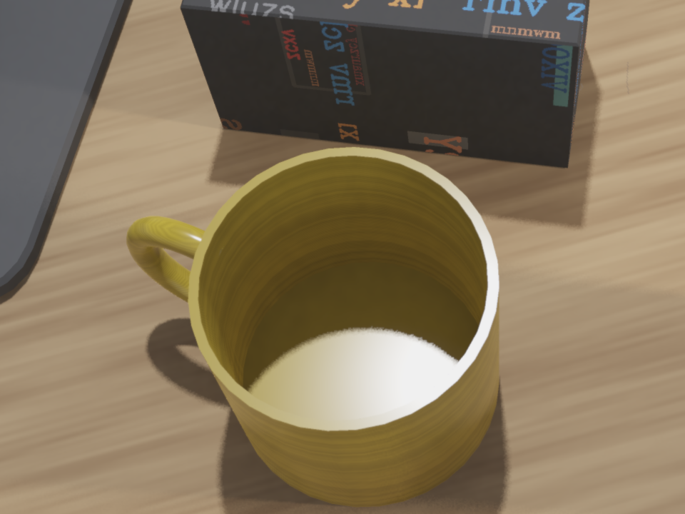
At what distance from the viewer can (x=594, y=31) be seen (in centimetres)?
50.5

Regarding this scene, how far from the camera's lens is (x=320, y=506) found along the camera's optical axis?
43.3cm

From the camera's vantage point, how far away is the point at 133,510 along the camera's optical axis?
440 mm

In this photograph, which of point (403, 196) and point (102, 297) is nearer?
point (403, 196)

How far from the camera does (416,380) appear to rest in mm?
445

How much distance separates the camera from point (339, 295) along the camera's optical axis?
46.2 centimetres

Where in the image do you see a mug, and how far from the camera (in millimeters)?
(344, 320), 458 millimeters

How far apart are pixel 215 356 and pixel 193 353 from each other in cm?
7.6

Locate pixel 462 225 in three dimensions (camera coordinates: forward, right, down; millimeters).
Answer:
(399, 37, -10)

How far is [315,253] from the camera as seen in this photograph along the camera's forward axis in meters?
0.45

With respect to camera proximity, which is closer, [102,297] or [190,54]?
[102,297]

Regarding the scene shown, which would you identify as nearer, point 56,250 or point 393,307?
point 393,307

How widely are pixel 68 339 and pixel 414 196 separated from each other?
144mm

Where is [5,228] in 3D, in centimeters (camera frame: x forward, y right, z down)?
(48.3, -12.6, -1.0)

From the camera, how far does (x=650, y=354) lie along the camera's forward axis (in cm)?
44.4

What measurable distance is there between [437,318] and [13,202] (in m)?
0.17

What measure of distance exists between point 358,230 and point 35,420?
13.3 centimetres

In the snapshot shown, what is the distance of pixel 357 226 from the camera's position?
1.452 ft
